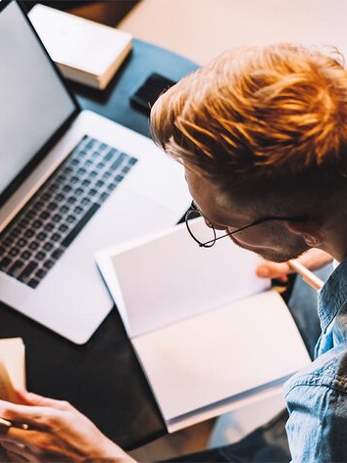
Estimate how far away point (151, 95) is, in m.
1.148
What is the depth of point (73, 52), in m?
1.162
